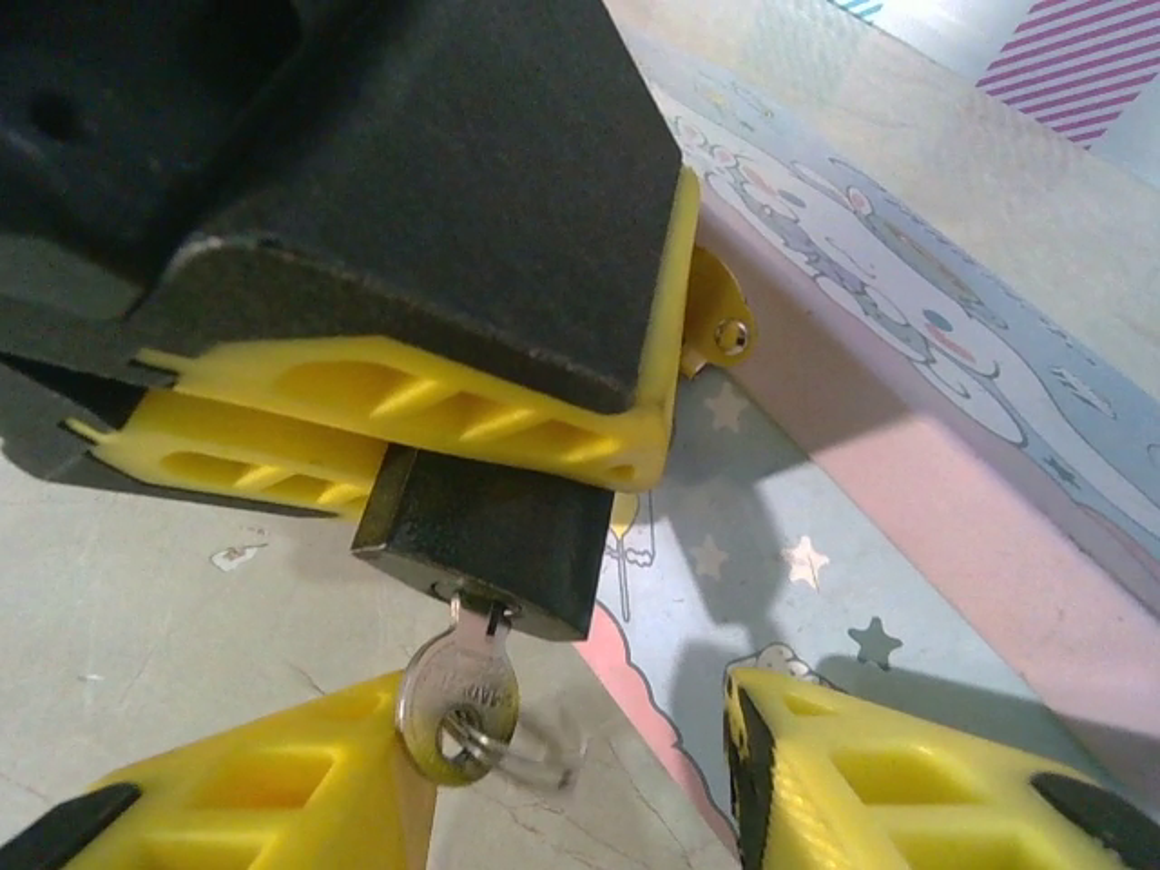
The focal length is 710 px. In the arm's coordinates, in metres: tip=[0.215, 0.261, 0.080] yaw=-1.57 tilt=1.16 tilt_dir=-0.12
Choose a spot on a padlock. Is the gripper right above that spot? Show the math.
Padlock: at (497, 524)
Where the gripper would land: (492, 817)
Offset right in the picture ≈ -0.016 m
Offset up in the picture ≈ 0.011 m
Picture right, in the arm's axes = (cos(yaw), sin(yaw)) = (cos(-1.57), sin(-1.57)) = (0.001, -1.000)
Picture up, in the arm's axes = (-sin(yaw), cos(yaw)) = (1.000, 0.001)
Move = offset right · picture right + offset up · picture up = -0.016 · (0.001, -1.000) + 0.011 · (1.000, 0.001) = (0.011, 0.016) m
New position = tip + move = (0.215, 0.261) + (0.011, 0.016) = (0.226, 0.277) m
Length of the move = √(0.011² + 0.016²) = 0.019 m
Lined up (within 0.02 m)? 0.019 < 0.02, so yes
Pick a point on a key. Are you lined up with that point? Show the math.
Key: at (459, 698)
Where the gripper would land: (492, 817)
Offset right in the picture ≈ -0.017 m
Offset up in the picture ≈ -0.004 m
Picture right, in the arm's axes = (cos(yaw), sin(yaw)) = (cos(-1.57), sin(-1.57)) = (0.001, -1.000)
Picture up, in the arm's axes = (-sin(yaw), cos(yaw)) = (1.000, 0.001)
Move = offset right · picture right + offset up · picture up = -0.017 · (0.001, -1.000) + (-0.004) · (1.000, 0.001) = (-0.004, 0.017) m
New position = tip + move = (0.215, 0.261) + (-0.004, 0.017) = (0.211, 0.278) m
Length of the move = √((-0.004)² + 0.017²) = 0.017 m
Lined up (within 0.02 m)? 0.017 < 0.02, so yes
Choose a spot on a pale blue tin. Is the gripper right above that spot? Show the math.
Pale blue tin: at (943, 452)
Where the gripper would land: (492, 817)
Offset right in the picture ≈ 0.036 m
Offset up in the picture ≈ 0.022 m
Picture right, in the arm's axes = (cos(yaw), sin(yaw)) = (cos(-1.57), sin(-1.57)) = (0.001, -1.000)
Picture up, in the arm's axes = (-sin(yaw), cos(yaw)) = (1.000, 0.001)
Move = offset right · picture right + offset up · picture up = 0.036 · (0.001, -1.000) + 0.022 · (1.000, 0.001) = (0.022, -0.036) m
New position = tip + move = (0.215, 0.261) + (0.022, -0.036) = (0.237, 0.225) m
Length of the move = √(0.022² + (-0.036)²) = 0.042 m
Lined up (within 0.02 m)? 0.042 ≥ 0.02, so no
